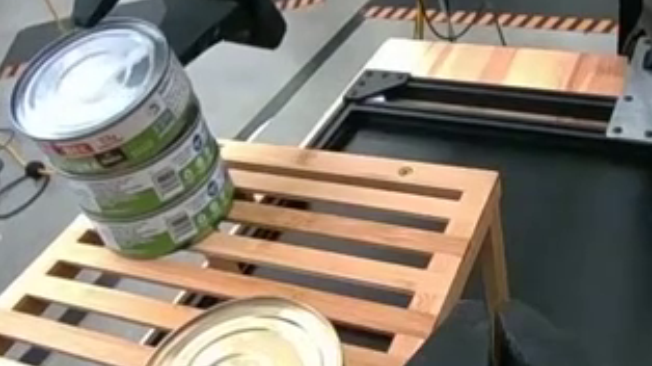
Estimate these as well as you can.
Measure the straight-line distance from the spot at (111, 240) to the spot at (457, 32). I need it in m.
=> 2.221
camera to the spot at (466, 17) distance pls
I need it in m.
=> 2.517
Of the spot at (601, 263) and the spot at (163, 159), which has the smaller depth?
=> spot at (163, 159)
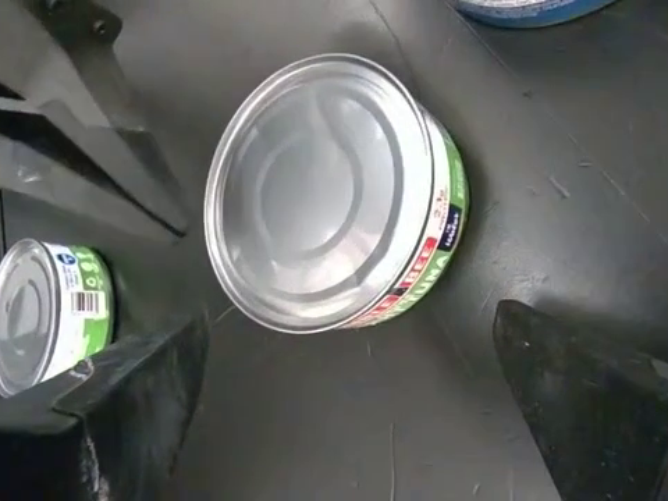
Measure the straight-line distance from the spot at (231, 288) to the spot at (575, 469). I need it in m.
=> 0.100
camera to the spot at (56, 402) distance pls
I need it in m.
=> 0.059
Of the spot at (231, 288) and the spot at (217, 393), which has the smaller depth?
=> spot at (231, 288)
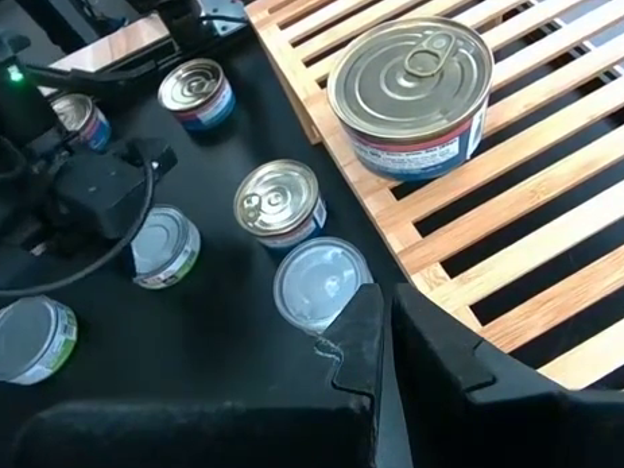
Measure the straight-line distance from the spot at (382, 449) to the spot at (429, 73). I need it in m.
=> 0.276
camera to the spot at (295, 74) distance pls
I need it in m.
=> 0.319
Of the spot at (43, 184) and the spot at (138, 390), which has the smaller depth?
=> spot at (43, 184)
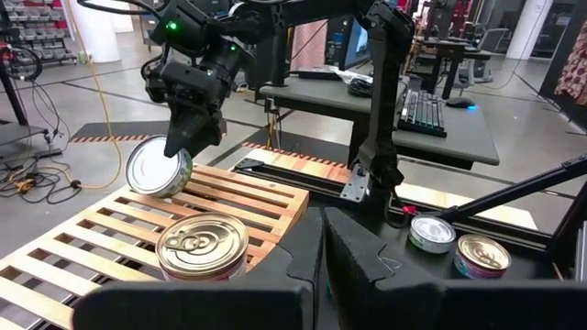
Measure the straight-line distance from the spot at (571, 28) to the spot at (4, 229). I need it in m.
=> 6.841
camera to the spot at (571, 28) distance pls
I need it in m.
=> 4.377
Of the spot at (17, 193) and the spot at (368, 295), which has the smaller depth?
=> spot at (368, 295)
